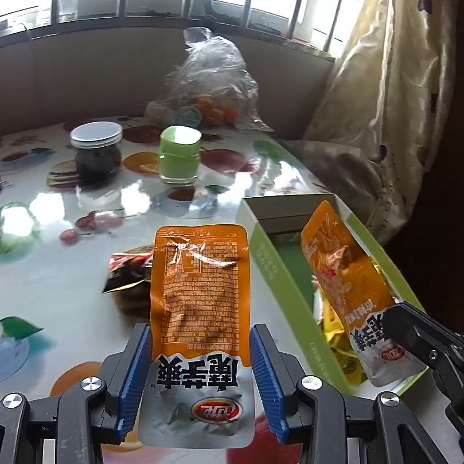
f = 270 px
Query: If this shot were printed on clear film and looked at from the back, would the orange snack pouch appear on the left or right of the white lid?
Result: Left
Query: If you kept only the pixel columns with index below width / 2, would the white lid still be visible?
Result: Yes
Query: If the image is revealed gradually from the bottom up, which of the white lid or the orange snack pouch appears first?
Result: The orange snack pouch
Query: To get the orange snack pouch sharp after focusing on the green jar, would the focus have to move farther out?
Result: No
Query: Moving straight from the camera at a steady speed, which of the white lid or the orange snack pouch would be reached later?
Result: The white lid
